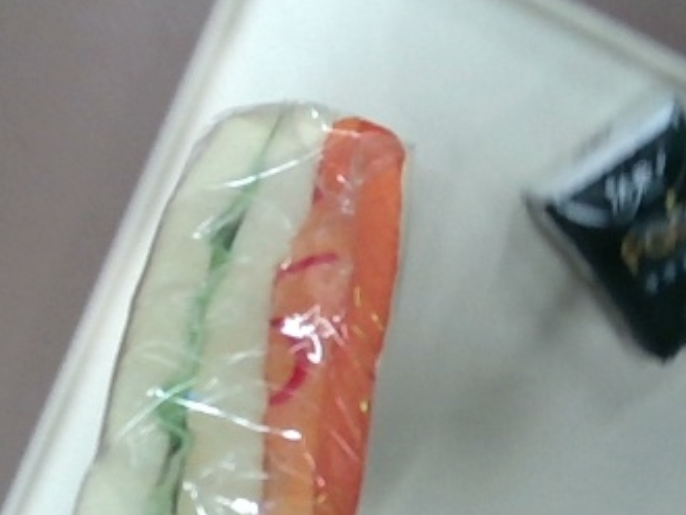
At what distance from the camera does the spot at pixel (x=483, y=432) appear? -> 12.1 inches.
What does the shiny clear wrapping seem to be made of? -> It seems to be made of thin, clear plastic.
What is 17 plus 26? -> It's 43.
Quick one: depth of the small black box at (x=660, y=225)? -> 10.5 inches.
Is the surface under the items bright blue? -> No, it's whitish.
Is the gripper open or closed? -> The gripper can't be seen in this photo, so I can't tell.
